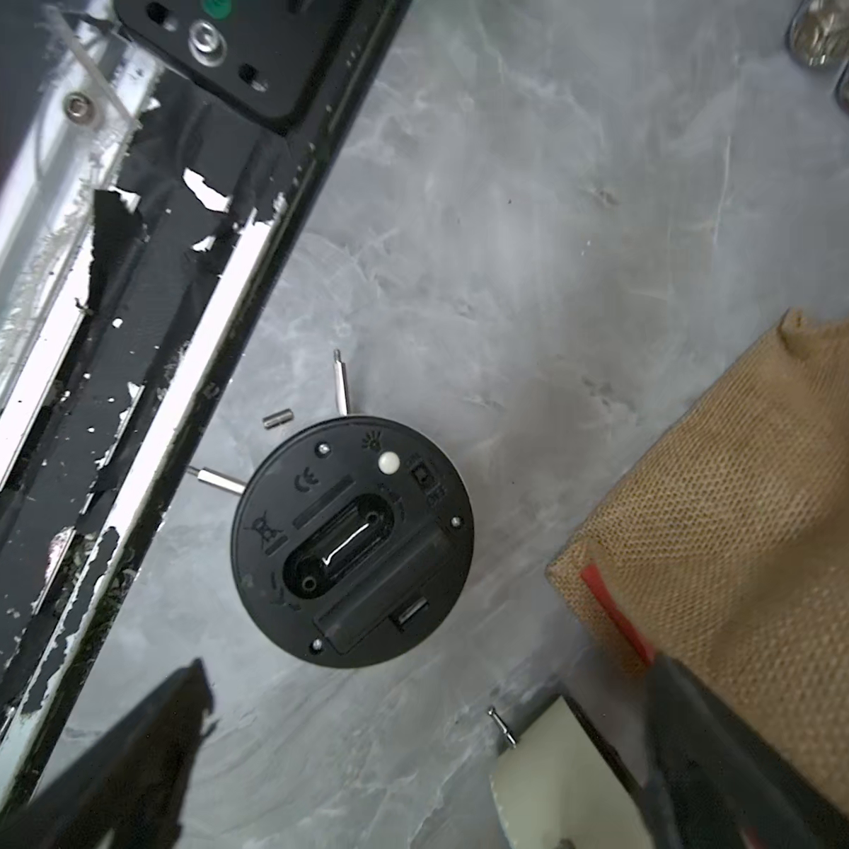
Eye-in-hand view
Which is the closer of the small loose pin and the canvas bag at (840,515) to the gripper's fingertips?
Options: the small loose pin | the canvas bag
the small loose pin
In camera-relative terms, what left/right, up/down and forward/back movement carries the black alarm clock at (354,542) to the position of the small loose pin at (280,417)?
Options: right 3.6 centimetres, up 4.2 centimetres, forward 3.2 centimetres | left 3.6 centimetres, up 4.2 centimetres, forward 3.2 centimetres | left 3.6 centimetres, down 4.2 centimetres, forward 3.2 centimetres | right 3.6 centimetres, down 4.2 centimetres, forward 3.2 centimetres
left 3.6 centimetres, up 4.2 centimetres, forward 3.2 centimetres
